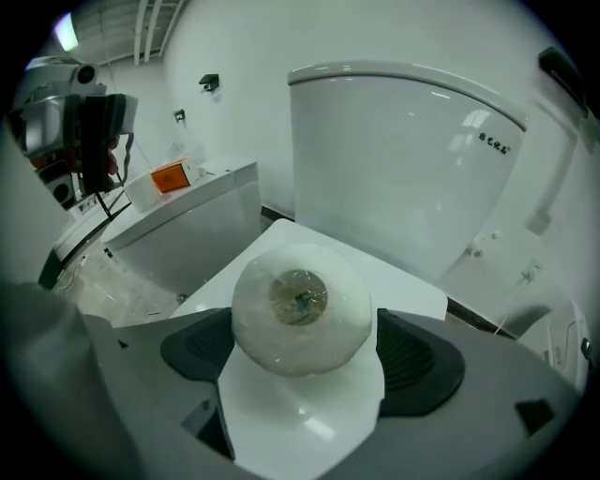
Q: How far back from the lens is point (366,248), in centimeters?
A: about 27.7 cm
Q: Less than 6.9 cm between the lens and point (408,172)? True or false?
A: false
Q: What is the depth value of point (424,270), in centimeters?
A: about 21.5 cm
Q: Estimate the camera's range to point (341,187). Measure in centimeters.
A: about 23.5 cm
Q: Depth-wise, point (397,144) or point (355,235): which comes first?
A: point (397,144)
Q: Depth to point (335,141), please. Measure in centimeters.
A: about 19.1 cm
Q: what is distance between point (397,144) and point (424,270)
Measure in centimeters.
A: about 22.3 cm
